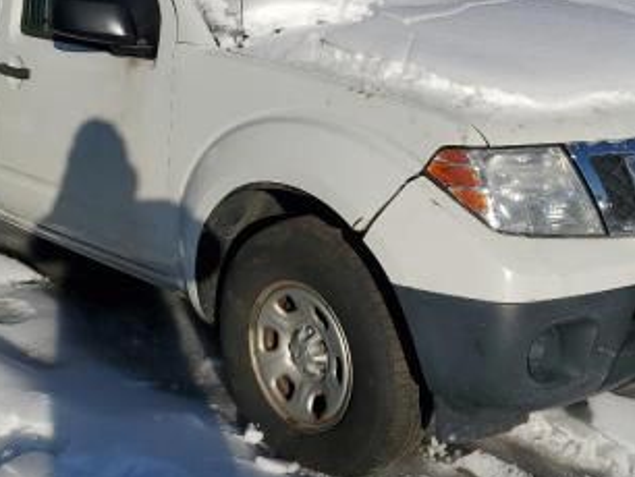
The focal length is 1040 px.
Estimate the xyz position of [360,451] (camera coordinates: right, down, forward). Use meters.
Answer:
(0.12, 0.59, 2.93)

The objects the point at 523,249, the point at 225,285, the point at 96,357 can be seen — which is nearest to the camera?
the point at 523,249

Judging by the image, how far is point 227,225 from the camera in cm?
319

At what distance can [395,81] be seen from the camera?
2.82 m

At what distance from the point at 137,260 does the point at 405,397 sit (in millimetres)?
1232

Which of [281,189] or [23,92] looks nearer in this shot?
[281,189]

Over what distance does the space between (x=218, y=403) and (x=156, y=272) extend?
492mm

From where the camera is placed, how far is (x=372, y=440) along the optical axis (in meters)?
2.89

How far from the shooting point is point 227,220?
3180mm

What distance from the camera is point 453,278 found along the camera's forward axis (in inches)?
102

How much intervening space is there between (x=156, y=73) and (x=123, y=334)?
3.88 feet

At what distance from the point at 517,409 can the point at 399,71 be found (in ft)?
3.14

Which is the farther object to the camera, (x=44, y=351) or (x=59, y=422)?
(x=44, y=351)

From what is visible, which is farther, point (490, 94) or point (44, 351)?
point (44, 351)

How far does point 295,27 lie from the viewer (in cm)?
318

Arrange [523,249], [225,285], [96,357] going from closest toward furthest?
[523,249] < [225,285] < [96,357]

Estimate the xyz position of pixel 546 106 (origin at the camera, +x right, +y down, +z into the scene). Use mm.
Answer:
(606, -349, 2722)

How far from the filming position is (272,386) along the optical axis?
10.3 ft

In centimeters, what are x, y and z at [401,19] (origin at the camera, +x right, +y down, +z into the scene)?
(26, -68, 319)

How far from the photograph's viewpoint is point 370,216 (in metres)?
2.72

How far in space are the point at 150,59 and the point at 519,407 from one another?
163 centimetres

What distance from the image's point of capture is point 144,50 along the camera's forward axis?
11.1 ft

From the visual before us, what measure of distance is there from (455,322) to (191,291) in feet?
3.50
